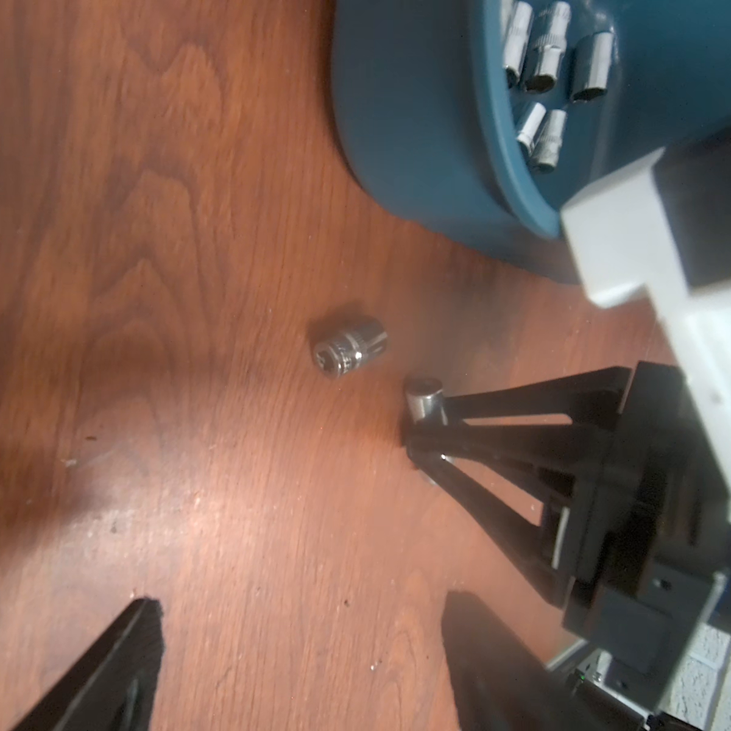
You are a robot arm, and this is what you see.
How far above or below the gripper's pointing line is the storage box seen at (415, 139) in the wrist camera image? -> 9cm up
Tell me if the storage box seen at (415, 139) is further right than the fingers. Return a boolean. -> True
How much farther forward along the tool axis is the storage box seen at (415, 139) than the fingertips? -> 7cm
